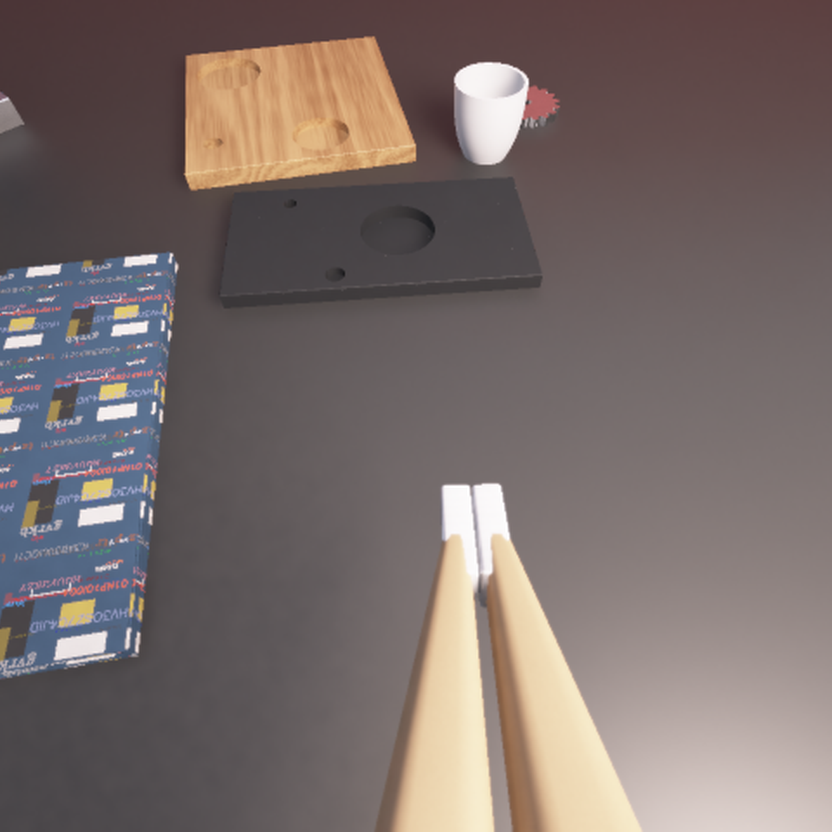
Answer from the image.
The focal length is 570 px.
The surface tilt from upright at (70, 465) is 90 degrees.
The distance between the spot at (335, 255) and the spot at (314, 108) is 17 centimeters.
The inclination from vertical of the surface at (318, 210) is 90 degrees.
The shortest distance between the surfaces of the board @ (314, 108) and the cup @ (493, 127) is 3 centimeters.
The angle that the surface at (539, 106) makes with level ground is 1 degree.
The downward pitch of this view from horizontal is 57 degrees.
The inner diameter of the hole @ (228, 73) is 5 centimeters.
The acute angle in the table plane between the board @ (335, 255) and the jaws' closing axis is 5 degrees.
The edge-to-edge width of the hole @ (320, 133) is 4 centimeters.
